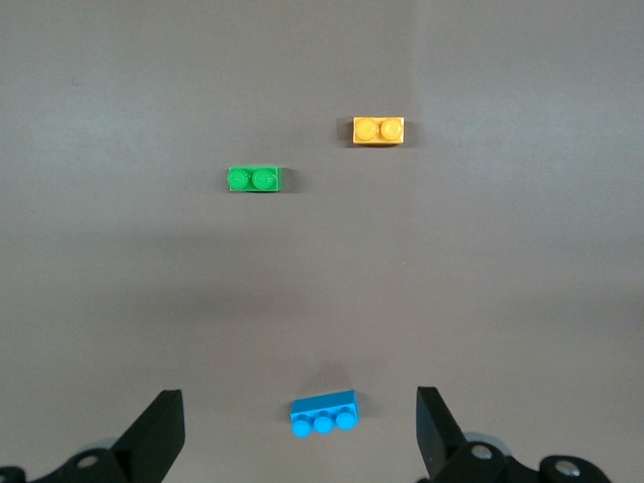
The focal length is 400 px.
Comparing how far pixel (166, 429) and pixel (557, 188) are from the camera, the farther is pixel (557, 188).
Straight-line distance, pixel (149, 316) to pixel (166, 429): 49.9 cm.
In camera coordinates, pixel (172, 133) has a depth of 54.4 cm.
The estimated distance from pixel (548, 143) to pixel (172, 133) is 50.6 cm.
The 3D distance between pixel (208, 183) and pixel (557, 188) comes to 47.5 cm.
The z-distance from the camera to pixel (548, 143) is 51.4 cm.
